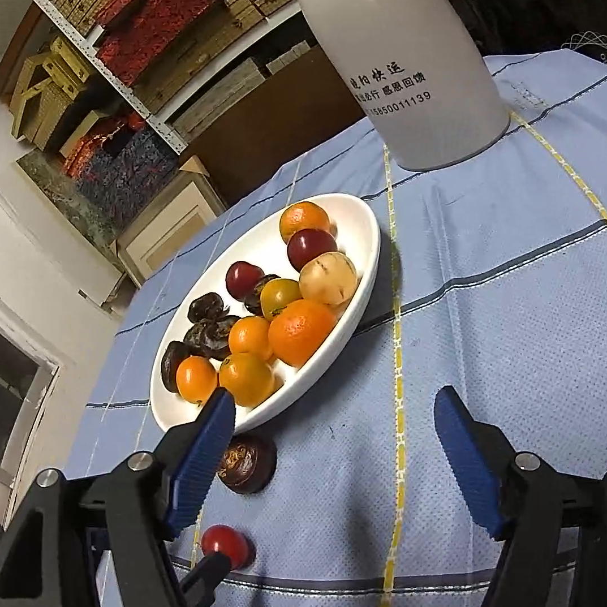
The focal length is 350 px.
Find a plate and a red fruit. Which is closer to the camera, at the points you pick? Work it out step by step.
Plate: at (263, 247), depth ≈ 37.7 cm
Red fruit: at (306, 245), depth ≈ 26.6 cm
Depths: 26.6 < 37.7
Answer: red fruit
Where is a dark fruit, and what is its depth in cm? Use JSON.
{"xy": [209, 306], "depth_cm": 33.3}
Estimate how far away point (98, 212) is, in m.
1.37
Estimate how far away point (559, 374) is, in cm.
13.8
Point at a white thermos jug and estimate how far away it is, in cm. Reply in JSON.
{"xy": [388, 30], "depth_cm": 21.8}
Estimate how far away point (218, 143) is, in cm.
107.5
